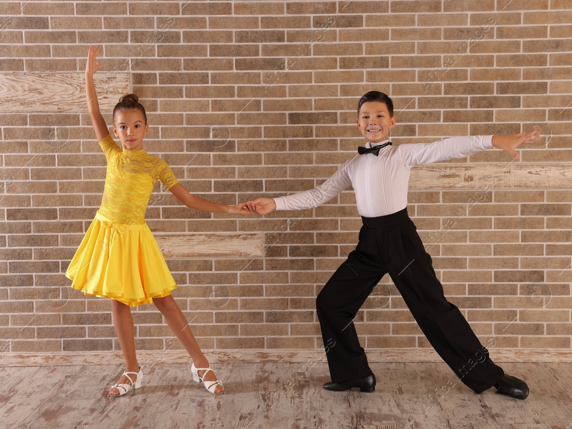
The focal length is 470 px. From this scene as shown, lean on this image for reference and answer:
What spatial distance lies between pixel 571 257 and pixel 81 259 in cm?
321

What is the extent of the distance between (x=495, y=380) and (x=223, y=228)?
6.42 ft

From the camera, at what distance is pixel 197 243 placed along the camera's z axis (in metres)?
3.28

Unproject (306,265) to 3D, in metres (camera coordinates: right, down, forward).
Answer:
(0.14, 0.36, 3.29)

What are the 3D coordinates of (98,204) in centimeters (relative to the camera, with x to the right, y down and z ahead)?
(-130, -7, 329)

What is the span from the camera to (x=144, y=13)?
10.5 ft

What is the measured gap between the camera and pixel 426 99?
124 inches

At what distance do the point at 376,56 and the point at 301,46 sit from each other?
51cm

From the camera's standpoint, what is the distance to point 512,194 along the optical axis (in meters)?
3.18

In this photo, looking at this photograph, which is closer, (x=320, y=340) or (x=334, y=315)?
(x=334, y=315)

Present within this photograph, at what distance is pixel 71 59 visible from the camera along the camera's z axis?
10.6 feet

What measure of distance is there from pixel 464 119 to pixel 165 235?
86.9 inches

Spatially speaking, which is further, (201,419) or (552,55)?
(552,55)

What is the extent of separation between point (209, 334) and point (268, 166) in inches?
49.8

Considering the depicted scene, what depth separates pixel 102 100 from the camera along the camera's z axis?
10.6 feet

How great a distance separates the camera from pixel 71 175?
3.29 meters

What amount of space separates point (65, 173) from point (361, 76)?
2.14 m

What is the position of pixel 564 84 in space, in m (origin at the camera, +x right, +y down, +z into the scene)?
(1.88, -0.88, 3.12)

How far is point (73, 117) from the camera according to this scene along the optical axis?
10.7 feet

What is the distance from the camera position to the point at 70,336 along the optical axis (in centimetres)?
338

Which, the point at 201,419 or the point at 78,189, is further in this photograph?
the point at 78,189
